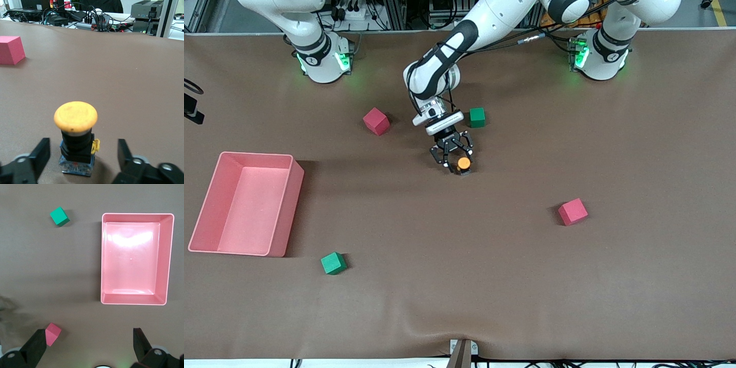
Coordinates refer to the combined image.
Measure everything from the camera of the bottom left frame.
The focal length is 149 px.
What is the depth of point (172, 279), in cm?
62.1
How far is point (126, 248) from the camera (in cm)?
60.7
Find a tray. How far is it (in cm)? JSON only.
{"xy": [167, 260], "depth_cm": 52.7}
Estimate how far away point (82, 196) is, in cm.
57.7
